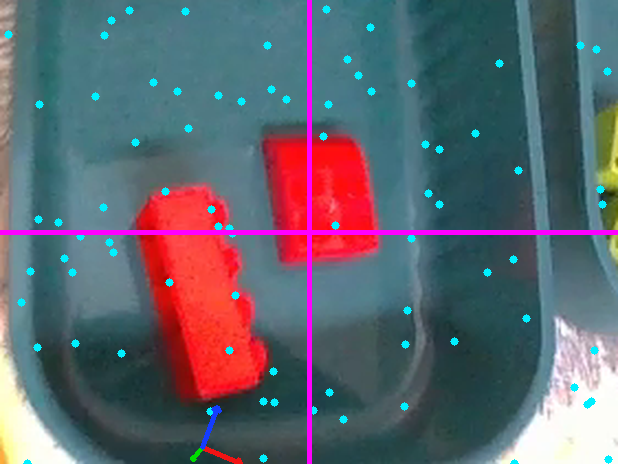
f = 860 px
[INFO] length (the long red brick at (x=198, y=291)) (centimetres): 6.5
